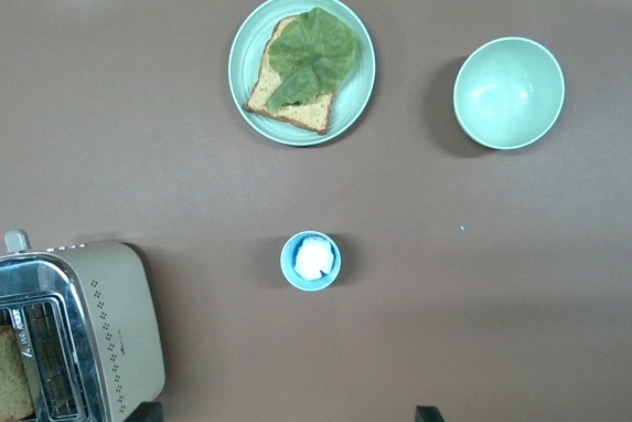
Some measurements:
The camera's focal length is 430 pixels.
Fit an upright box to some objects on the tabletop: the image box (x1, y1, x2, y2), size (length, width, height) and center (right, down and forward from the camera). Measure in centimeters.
mint green bowl: [453, 36, 565, 149]; [13.4, 13.0, 4.1]; [24.9, -15.0, 58.7] cm
small blue bowl: [280, 231, 341, 292]; [8.1, 7.9, 4.9]; [-0.7, 6.8, 60.1] cm

